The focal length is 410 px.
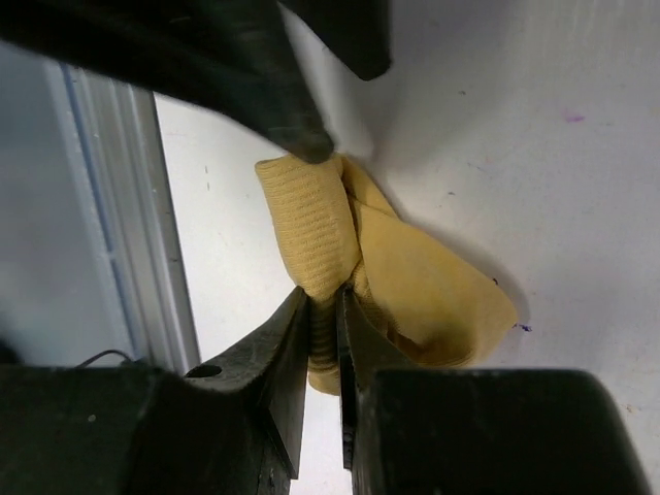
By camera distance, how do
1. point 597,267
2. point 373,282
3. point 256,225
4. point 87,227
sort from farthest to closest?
point 87,227 > point 256,225 > point 373,282 > point 597,267

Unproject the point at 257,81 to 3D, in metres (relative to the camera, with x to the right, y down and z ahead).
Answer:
(-0.016, -0.033, 0.081)

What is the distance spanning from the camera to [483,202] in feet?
0.40

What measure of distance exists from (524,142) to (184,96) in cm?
8.8

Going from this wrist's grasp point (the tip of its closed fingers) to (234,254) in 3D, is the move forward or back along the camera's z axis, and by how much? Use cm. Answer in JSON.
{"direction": "forward", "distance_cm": 5.1}

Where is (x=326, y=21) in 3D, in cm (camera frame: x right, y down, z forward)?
(-0.3, -6.0, 10.8)

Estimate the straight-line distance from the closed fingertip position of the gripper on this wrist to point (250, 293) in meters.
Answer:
0.07

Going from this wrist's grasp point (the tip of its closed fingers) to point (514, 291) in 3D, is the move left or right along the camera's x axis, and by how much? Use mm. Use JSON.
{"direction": "right", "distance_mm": 59}

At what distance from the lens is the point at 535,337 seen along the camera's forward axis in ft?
0.41

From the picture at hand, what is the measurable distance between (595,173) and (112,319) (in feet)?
1.07

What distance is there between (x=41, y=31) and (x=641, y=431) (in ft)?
0.57

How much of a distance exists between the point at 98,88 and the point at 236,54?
0.634 feet

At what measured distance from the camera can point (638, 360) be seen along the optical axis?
0.356 feet

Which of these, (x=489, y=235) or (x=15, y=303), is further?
(x=15, y=303)

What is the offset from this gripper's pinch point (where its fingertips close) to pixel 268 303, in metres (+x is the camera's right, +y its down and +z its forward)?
(-0.029, 0.010, 0.048)

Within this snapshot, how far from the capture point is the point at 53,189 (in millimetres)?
302

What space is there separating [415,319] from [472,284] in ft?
0.07

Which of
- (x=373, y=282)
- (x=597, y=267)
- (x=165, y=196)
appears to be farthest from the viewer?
(x=165, y=196)

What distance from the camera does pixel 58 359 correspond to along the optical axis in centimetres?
45.0

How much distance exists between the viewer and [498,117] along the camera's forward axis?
0.11m

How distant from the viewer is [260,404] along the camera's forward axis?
60mm

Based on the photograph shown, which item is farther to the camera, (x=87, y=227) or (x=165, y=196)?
(x=87, y=227)

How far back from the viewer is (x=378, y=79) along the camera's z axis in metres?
0.13

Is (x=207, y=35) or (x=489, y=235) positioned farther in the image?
(x=489, y=235)

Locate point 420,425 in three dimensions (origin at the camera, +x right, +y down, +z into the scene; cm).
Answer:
(0.6, 1.4, 3.1)

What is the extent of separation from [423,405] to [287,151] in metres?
0.09

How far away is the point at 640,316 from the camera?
4.14 inches
